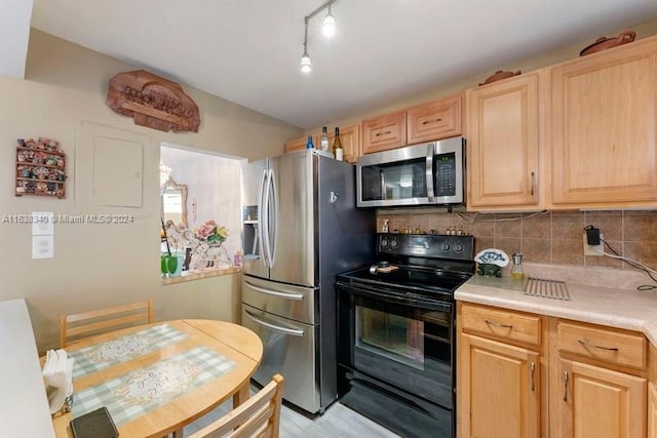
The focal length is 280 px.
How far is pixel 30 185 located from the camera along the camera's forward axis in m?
1.54

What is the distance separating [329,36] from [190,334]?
174 cm

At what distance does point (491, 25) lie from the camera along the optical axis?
5.10 feet

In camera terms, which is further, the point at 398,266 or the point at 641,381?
the point at 398,266

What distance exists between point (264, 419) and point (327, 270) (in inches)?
47.1

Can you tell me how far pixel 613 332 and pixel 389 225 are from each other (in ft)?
5.11

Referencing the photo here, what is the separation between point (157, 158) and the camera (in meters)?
2.05

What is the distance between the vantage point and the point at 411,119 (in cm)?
208

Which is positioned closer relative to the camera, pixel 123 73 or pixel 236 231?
pixel 123 73

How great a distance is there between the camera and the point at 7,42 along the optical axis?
1216 mm

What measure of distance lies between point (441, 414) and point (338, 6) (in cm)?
227

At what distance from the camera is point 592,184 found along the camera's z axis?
1453 millimetres

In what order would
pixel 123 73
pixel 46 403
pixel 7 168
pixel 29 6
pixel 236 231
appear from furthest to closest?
pixel 236 231 > pixel 123 73 > pixel 7 168 > pixel 29 6 > pixel 46 403

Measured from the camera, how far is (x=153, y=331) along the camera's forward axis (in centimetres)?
152

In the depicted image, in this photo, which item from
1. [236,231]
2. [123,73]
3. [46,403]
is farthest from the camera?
[236,231]

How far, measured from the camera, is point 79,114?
1.71 m

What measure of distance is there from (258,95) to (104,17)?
3.57 feet

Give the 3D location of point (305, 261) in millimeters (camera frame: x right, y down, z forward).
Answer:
(-162, 295, 1975)

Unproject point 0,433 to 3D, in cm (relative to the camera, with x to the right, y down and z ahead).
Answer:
(-64, 42, 55)

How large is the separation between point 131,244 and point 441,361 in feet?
6.93

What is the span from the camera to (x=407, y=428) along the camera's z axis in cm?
174

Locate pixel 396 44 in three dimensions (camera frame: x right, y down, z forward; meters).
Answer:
(0.42, -1.07, 1.73)

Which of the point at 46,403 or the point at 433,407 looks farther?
the point at 433,407
